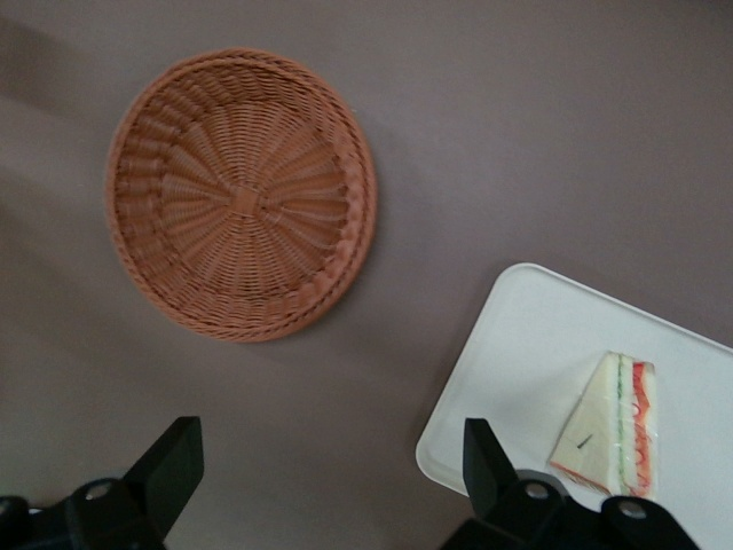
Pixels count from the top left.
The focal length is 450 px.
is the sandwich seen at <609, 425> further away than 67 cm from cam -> no
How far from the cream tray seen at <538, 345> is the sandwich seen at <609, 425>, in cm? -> 9.9 cm
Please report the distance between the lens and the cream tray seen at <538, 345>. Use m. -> 0.471 m
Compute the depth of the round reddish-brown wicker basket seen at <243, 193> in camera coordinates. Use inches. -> 19.2 in
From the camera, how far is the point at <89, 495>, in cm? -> 10.1 cm
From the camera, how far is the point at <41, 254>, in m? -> 0.545 m
